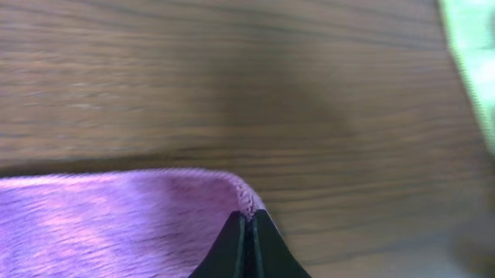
Taking the purple cloth @ x=122, y=224 as the reference, is the green cloth @ x=468, y=14 closer or farther from the camera's point of view?
a: closer b: farther
b
To place the purple cloth @ x=122, y=224 at the green cloth @ x=468, y=14, which direction across the image would it travel, left or right?
a: right b: left
a
In which vertical direction within the image would the gripper move away from the green cloth @ x=468, y=14?
a: down b: up
a
If the robot picked up the purple cloth @ x=122, y=224 and carried it over to the green cloth @ x=468, y=14, would it move up or down in the image?
a: down b: up
b
